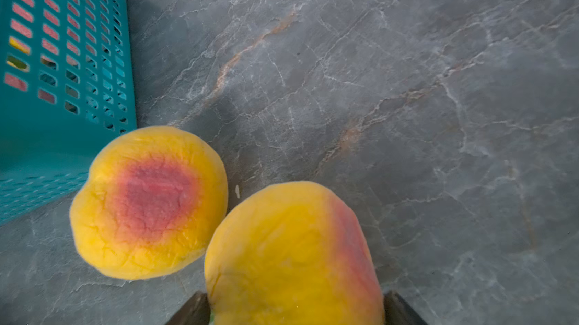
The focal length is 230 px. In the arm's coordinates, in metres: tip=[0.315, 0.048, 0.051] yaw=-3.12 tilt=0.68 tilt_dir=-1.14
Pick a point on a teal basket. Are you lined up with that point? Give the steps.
Teal basket: at (55, 93)
Where the gripper would land if it went straight down: (298, 279)
Offset right in the image ≈ -0.142 m
Offset up in the image ≈ 0.085 m
Image right, in the arm's axes = (cos(yaw), sin(yaw)) = (cos(-3.12), sin(-3.12)) = (-1.000, -0.022)
Image up, in the arm's axes = (-sin(yaw), cos(yaw)) = (0.022, -1.000)
Move = offset right × image right + offset up × image up = -0.142 × (-1.000, -0.022) + 0.085 × (0.022, -1.000) = (0.144, -0.082) m
Goal = tip + move = (0.315, 0.048) + (0.144, -0.082) = (0.459, -0.034) m
Distance to move = √(0.144² + (-0.082)²) = 0.166 m
Lined up (within 0.02 m)? 0.166 ≥ 0.02, so no
